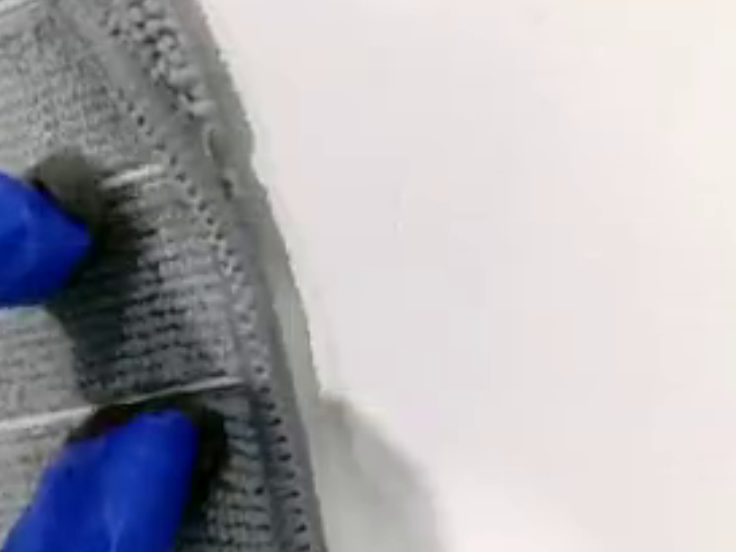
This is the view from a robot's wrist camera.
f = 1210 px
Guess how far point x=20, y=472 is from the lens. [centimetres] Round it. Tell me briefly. The depth of point x=20, y=472 is 14 cm.
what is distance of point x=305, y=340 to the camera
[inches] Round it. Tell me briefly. Point x=305, y=340 is at a depth of 5 in.
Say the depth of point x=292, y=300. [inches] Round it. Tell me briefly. Measured from the camera, point x=292, y=300 is 5 in away.
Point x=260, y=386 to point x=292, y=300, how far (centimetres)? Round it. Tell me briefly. A straight line from point x=260, y=386 to point x=292, y=300 would be 1 cm long.
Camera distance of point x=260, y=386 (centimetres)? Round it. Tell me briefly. The distance from the camera to point x=260, y=386 is 12 cm.
